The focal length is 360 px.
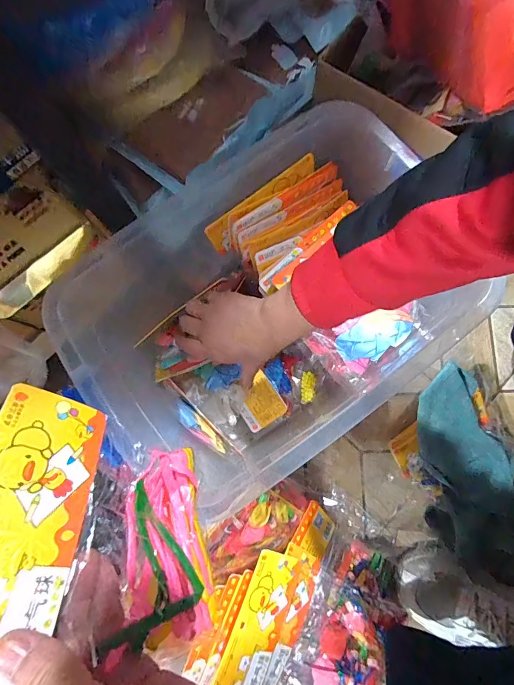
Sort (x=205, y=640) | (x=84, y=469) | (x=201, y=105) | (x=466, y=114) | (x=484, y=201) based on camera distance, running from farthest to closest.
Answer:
1. (x=201, y=105)
2. (x=205, y=640)
3. (x=466, y=114)
4. (x=84, y=469)
5. (x=484, y=201)

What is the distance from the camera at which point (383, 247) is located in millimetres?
248

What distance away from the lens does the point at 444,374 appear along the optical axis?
446 mm

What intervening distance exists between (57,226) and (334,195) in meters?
0.296

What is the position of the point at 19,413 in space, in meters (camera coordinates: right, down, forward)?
(-0.139, 0.042, 0.223)

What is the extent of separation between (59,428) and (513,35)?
17.40 inches

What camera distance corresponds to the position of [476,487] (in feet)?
1.420

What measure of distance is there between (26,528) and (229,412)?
1.010 feet

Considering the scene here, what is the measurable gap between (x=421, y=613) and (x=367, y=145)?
55.7 cm

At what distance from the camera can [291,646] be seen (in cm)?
39.6

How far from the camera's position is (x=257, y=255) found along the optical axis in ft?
1.446

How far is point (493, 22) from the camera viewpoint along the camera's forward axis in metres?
0.278

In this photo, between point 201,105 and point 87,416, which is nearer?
point 87,416

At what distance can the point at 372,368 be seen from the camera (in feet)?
1.419

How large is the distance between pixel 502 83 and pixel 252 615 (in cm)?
57.3

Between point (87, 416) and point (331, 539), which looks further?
point (331, 539)

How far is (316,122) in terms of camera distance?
0.387 metres

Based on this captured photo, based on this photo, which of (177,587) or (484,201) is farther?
(177,587)

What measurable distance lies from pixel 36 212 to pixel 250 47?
13.04 inches

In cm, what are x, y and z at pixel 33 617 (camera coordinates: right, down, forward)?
(-10.9, 13.6, 18.4)

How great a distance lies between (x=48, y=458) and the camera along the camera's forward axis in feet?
0.725

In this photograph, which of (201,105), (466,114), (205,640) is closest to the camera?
(466,114)

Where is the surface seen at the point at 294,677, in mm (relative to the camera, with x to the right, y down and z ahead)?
(42, 367, 384)
